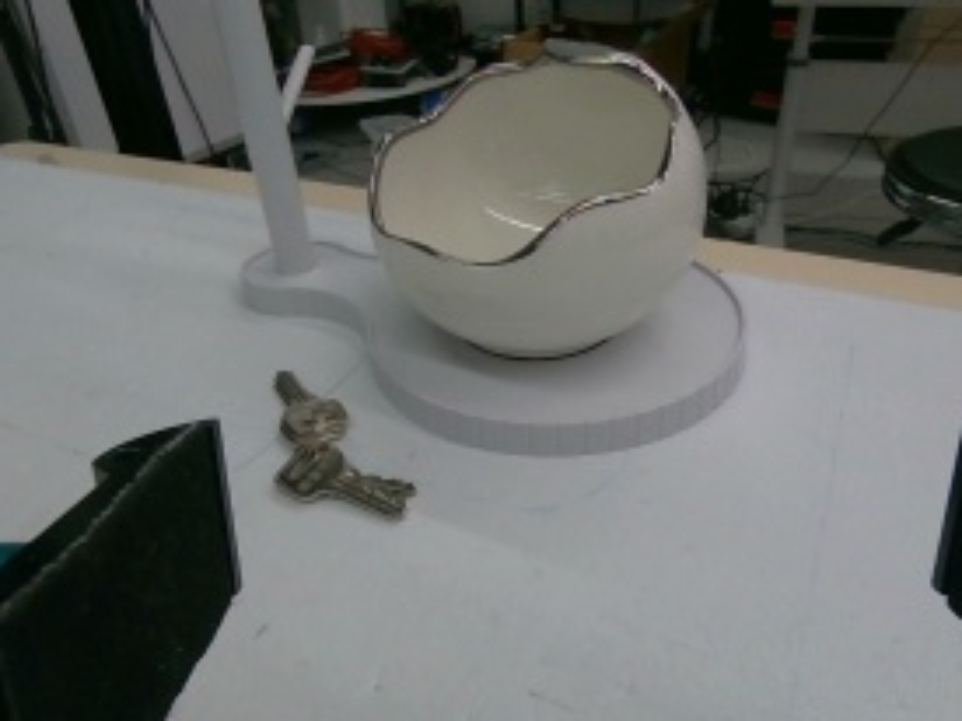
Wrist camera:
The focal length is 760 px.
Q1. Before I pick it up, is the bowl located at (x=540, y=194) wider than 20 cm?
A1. no

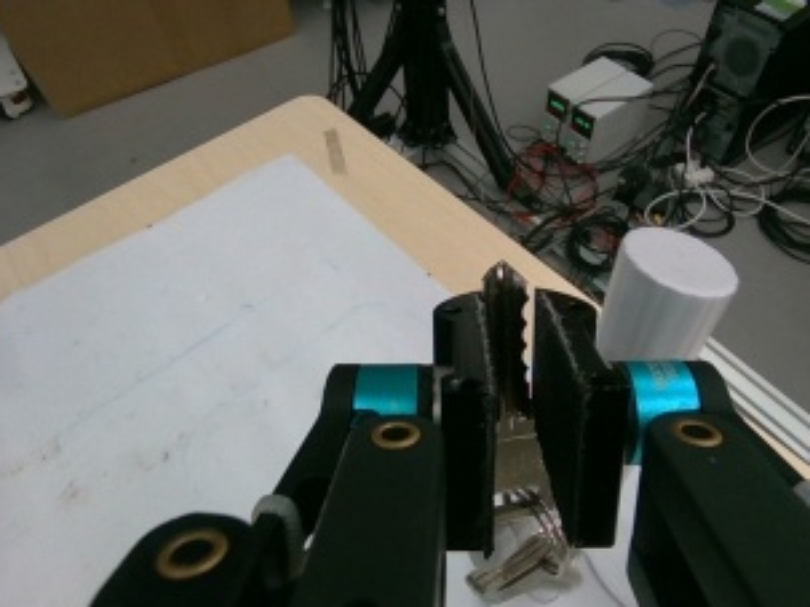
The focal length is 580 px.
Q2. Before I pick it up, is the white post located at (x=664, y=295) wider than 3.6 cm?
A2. no

